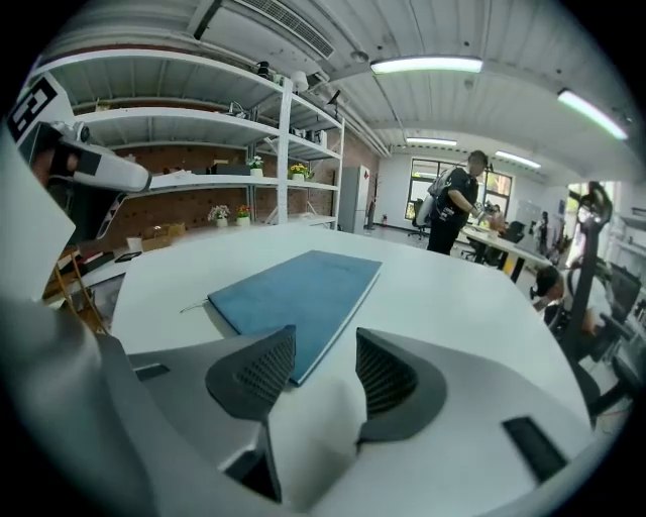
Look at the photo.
Operator: Which is farther out, the spot at pixel (370,194) or the spot at pixel (354,216)?
Robot: Probably the spot at pixel (370,194).
Operator: What's the depth to the spot at pixel (264,200)?
Robot: About 1.86 meters from the camera.
Operator: Find the depth of the spot at pixel (362,128).
Robot: It's roughly 2.78 meters from the lens.
Operator: 0.14 meters — is the spot at pixel (420,268) closer than that to the camera?
Robot: no
